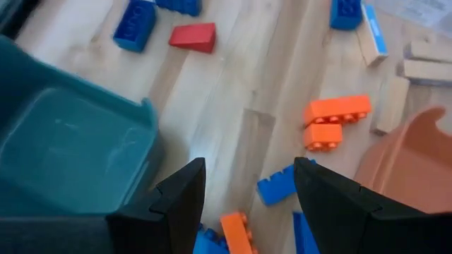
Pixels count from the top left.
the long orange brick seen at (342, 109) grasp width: 3 cm
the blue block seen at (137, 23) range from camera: 29 cm
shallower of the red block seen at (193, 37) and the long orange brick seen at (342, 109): The long orange brick
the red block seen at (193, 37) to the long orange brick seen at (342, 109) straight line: 19 cm
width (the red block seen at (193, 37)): 3 cm
